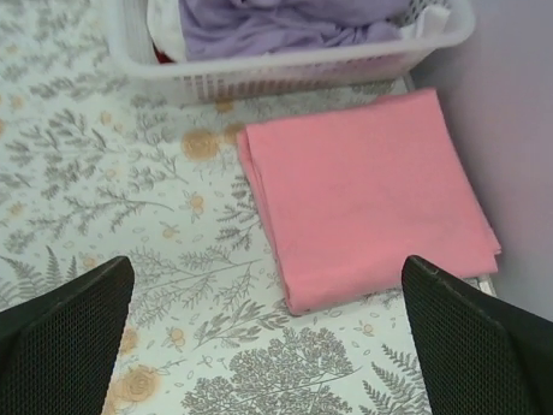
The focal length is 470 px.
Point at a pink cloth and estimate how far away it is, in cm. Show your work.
Pixel: (362, 188)
Edges: (262, 222), (466, 178)
Size in pixels = √((466 − 262)² + (222 − 178)²) = 209 px
Real size ≈ 21.2 cm
Depth = focal length × real size / size in pixels = 470 × 21.2 / 209 = 47.7 cm
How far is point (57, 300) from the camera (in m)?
0.10
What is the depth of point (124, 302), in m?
0.14
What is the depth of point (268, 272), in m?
0.45
